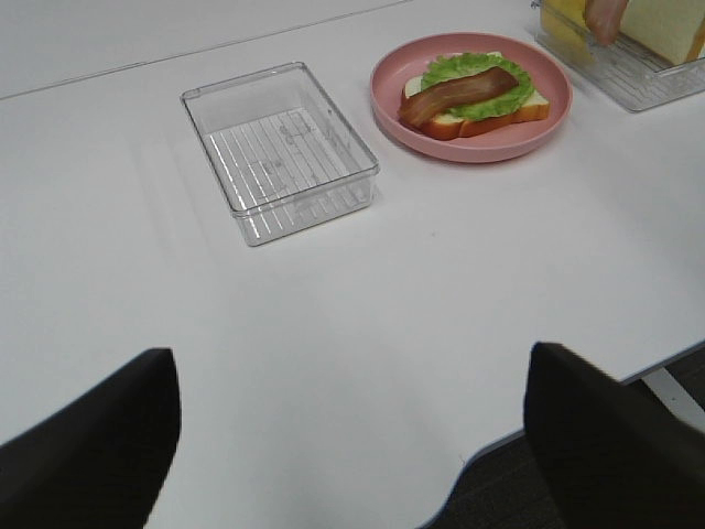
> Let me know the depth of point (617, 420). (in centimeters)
8.6 centimeters.
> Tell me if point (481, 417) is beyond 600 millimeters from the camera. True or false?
False.
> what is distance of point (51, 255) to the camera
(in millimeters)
476 millimeters.
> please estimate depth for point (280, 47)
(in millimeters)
693 millimeters.
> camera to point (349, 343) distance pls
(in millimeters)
410 millimeters.
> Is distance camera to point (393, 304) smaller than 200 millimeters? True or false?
False.
